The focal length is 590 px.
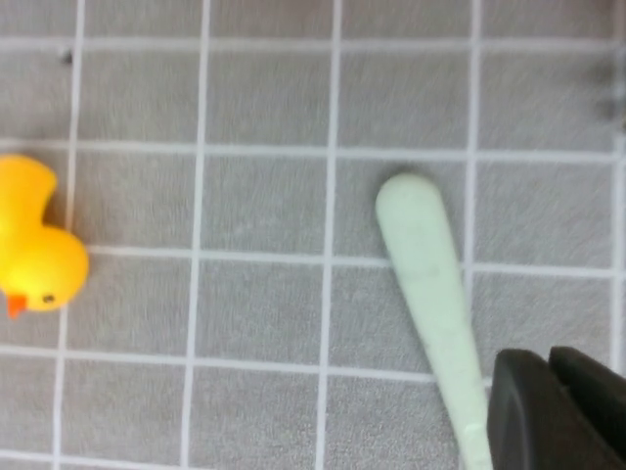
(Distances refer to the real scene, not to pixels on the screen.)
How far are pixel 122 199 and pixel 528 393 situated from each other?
0.184 metres

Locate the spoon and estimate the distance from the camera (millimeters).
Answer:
[430,293], 218 millimeters

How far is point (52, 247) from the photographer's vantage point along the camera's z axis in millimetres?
207

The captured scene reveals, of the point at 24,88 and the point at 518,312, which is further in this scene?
the point at 24,88

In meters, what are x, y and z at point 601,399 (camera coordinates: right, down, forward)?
(0.045, 0.024, 0.092)

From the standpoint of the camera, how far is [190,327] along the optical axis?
22.8 centimetres

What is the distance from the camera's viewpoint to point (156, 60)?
9.38 inches

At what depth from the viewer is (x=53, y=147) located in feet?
0.785

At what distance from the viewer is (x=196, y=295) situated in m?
0.229

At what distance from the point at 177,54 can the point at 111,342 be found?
0.383 feet

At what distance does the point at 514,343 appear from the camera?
21.4 cm

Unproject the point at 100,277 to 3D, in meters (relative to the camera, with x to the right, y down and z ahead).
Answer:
(-0.082, 0.013, 0.233)

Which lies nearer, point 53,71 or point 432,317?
point 432,317

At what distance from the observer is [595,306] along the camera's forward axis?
21.2cm

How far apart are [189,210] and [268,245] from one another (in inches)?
1.36

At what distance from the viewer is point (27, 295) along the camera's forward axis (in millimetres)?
206

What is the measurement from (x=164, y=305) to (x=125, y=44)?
0.348ft
